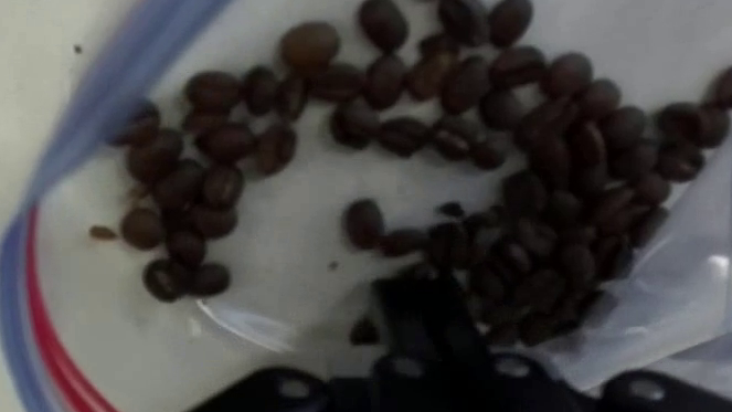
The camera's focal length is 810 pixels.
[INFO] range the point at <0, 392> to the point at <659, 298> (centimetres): 15.1
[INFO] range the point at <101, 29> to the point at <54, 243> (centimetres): 4.3
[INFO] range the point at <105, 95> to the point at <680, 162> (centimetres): 11.9
